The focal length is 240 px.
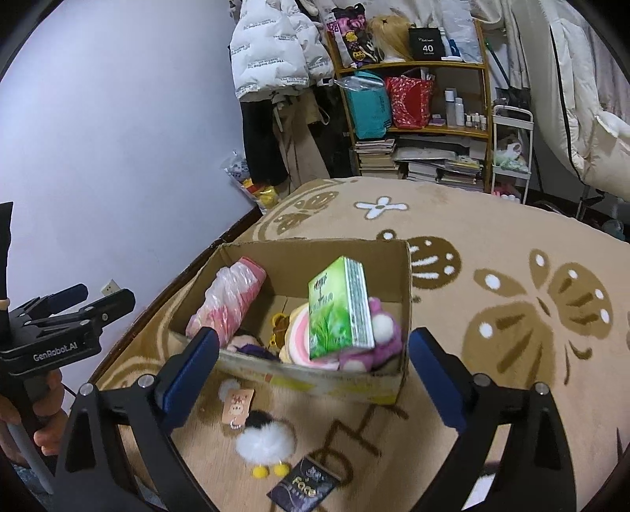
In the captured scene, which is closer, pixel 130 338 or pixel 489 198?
pixel 489 198

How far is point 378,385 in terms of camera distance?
173 millimetres

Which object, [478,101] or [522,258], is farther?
[478,101]

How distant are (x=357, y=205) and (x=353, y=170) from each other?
2.732 ft

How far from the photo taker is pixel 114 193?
2.548 feet

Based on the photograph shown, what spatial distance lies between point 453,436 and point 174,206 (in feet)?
4.258

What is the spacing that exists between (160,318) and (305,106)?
3.620 ft

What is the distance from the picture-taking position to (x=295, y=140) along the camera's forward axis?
110.6cm

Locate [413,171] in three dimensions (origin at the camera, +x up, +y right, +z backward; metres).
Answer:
(0.446, 0.492, -1.077)

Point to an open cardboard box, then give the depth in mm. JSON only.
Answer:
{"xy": [315, 379], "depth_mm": 190}

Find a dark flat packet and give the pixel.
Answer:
[303, 485]

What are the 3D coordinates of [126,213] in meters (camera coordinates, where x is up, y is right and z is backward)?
(0.220, -0.854, -0.849)

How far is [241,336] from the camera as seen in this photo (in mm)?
277

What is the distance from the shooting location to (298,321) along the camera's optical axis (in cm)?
22.2

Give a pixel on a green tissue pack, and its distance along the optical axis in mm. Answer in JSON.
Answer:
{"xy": [340, 307], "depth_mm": 175}

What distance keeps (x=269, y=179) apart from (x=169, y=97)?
0.702 metres

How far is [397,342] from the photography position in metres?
0.197

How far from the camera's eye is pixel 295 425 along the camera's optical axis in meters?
0.229

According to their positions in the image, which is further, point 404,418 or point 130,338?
point 130,338

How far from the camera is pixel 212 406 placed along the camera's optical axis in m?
0.257
